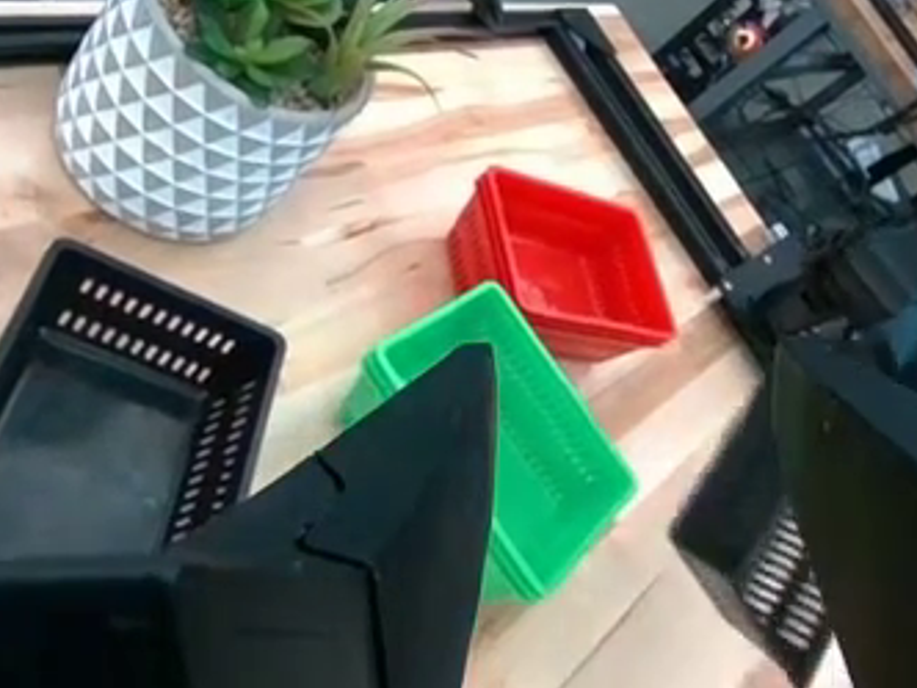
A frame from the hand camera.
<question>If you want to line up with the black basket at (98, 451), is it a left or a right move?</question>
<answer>Left.</answer>
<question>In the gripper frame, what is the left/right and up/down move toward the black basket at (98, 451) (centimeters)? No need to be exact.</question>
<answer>Left by 22 centimeters, then down by 18 centimeters.</answer>
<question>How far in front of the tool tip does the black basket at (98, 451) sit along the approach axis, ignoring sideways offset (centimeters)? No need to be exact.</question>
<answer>Approximately 25 centimeters.</answer>
